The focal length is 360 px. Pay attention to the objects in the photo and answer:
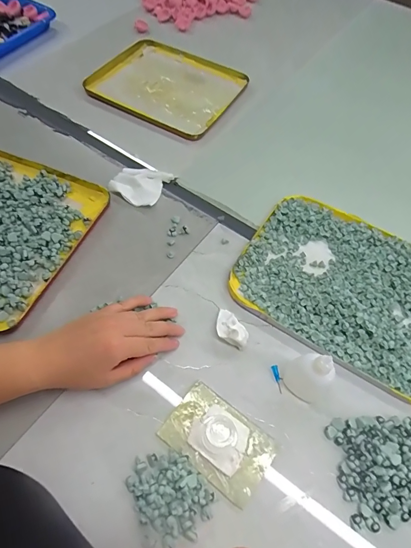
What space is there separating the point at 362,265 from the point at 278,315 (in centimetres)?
13.8

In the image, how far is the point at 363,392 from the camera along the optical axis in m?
0.40

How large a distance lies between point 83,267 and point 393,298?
395 millimetres

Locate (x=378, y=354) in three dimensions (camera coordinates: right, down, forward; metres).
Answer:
(0.195, 0.091, 0.407)

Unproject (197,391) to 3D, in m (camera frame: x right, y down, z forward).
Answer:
(-0.008, 0.127, 0.390)

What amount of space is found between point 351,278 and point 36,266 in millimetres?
399

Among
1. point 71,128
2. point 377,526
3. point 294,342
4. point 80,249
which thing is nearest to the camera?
point 377,526

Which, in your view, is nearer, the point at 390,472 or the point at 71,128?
the point at 390,472

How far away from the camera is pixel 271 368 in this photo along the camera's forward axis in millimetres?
404

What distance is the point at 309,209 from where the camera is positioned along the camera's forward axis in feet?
1.68

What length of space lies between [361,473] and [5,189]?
570 mm

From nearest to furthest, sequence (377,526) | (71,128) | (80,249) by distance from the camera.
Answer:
(377,526) < (80,249) < (71,128)

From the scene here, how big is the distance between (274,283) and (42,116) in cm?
50.9

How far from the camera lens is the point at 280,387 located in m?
0.40

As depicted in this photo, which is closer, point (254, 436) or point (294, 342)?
point (254, 436)

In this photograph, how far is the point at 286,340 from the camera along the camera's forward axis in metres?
0.43

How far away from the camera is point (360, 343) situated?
1.356 ft

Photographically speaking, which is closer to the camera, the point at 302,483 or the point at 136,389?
the point at 302,483

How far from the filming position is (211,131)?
605 millimetres

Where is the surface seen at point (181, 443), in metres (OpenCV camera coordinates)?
(-0.024, 0.171, 0.362)

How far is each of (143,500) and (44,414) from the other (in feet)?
0.44

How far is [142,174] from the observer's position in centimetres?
54.8

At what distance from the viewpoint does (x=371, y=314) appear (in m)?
0.42
